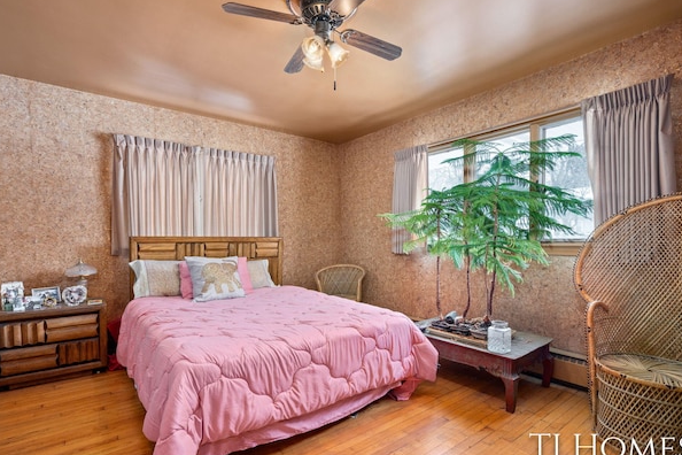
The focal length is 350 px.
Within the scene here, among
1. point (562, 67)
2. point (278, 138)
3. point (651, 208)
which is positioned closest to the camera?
point (651, 208)

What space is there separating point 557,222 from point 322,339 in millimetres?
2093

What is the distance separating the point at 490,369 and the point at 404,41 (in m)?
2.42

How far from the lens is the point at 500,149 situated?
10.3 feet

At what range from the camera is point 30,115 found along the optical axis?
3196 mm

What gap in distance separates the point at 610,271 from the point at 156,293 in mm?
3716

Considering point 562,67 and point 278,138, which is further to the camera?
point 278,138

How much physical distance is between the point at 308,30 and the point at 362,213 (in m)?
2.71

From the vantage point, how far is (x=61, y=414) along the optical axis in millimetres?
2374

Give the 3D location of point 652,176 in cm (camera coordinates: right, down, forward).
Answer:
(206, -34, 227)

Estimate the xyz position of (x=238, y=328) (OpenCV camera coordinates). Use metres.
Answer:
(-0.66, 0.65, 2.26)

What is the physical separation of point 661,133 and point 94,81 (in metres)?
4.42

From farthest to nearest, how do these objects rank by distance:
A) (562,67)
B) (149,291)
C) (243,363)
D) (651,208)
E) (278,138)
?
1. (278,138)
2. (149,291)
3. (562,67)
4. (651,208)
5. (243,363)

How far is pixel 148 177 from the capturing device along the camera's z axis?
145 inches

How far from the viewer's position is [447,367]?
127 inches

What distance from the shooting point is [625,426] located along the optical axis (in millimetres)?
1918

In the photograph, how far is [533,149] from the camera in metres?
2.90

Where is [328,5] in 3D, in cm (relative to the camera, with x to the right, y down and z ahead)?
(-6, -110, 174)

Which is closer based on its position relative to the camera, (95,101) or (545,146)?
(545,146)

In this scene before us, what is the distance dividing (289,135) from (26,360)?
11.5 feet

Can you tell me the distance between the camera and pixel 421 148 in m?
3.92

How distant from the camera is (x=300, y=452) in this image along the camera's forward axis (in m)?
1.94

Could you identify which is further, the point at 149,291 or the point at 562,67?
the point at 149,291
